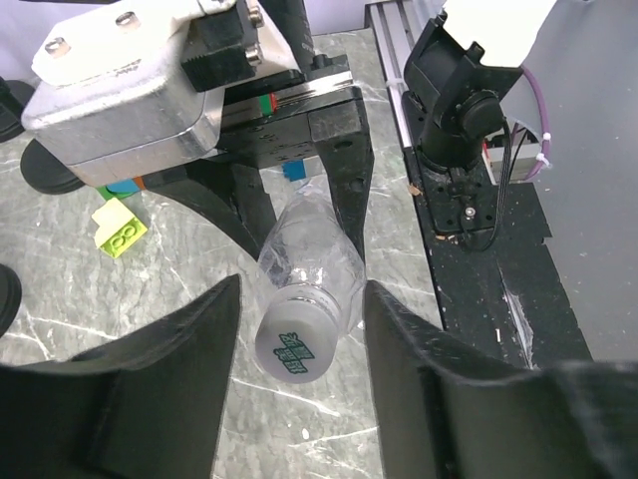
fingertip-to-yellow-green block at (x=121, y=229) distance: 13 inches
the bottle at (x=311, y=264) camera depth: 7 inches
